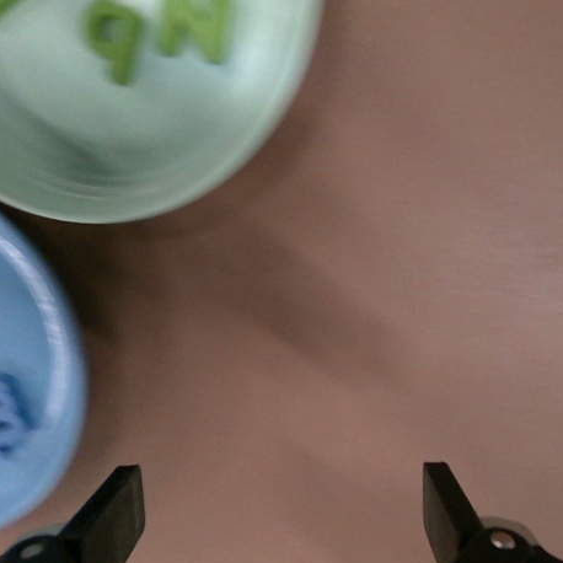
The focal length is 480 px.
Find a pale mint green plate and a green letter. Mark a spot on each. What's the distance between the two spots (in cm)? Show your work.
Pale mint green plate: pixel (23, 111), depth ≈ 21.9 cm
Green letter: pixel (113, 25), depth ≈ 21.1 cm
Offset in the image plane ≈ 5.7 cm
Depth offset = 21.9 − 21.1 = 0.8 cm
Distance = √(offset in the image plane² + depth offset²) = √(5.7² + 0.8²) = 5.8 cm
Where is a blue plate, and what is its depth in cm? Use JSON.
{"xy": [1, 374], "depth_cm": 25.4}
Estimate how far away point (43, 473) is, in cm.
25.1
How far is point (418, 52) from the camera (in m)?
0.20
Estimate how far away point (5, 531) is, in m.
0.28
